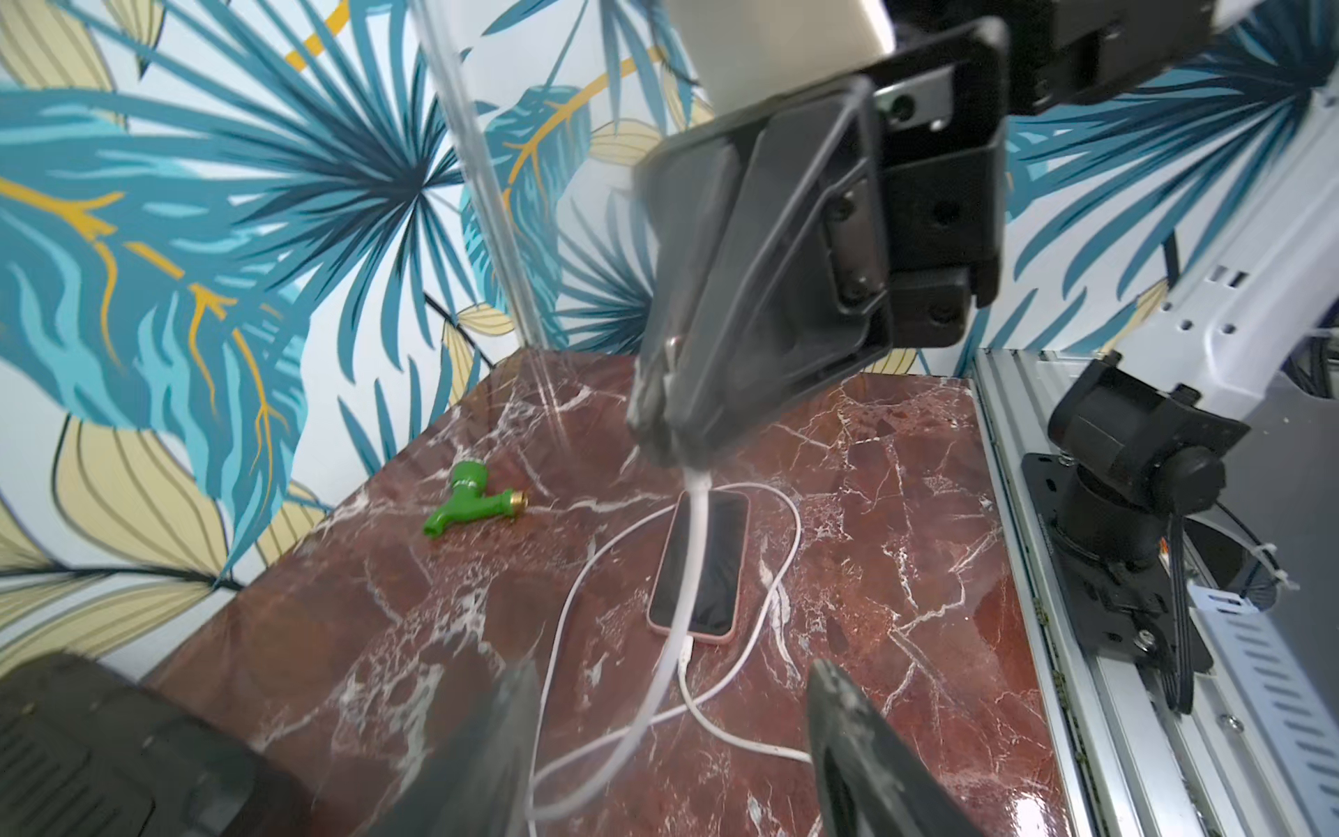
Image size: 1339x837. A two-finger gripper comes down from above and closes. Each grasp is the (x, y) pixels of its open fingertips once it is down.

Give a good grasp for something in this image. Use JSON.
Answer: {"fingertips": [[486, 526], [499, 471]]}

